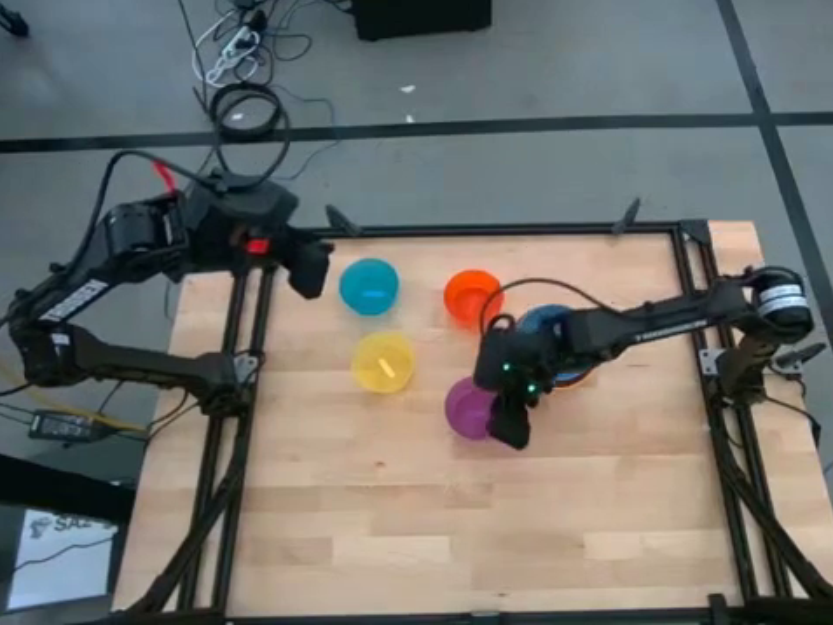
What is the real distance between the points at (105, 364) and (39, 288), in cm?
16.2
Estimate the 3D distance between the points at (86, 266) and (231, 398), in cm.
38.4
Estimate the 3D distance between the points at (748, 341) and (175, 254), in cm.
75.6
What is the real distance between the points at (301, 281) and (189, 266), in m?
0.12
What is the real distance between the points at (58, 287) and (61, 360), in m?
0.14
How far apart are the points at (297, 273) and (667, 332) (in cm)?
46.7
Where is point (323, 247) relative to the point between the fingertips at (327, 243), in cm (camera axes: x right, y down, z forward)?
0.5, 0.9, -3.8
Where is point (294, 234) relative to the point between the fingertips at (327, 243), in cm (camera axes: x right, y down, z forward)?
-3.8, -0.8, -2.9
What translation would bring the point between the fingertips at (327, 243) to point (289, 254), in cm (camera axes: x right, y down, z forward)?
-2.6, 2.4, -8.8
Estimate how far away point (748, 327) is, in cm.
68.0
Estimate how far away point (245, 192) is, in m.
0.60
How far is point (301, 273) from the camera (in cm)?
67.8
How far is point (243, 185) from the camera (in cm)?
60.1
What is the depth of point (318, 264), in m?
0.67
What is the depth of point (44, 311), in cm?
61.3
